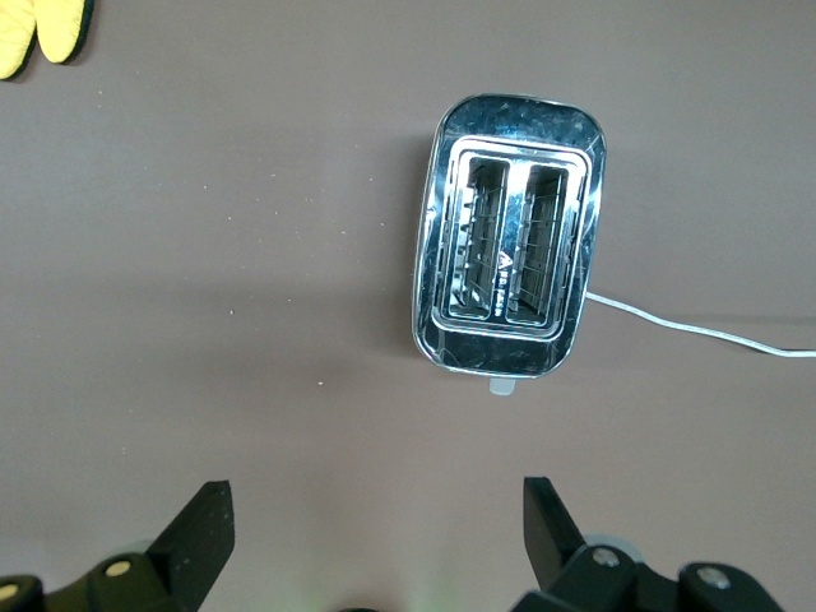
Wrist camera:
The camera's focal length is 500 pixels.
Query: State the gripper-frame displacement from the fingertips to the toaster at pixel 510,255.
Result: Right 10.0cm, up 7.4cm, forward 27.7cm.
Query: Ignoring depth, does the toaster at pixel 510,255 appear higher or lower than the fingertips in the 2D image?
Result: Higher.
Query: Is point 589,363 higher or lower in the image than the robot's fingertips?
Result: Higher.
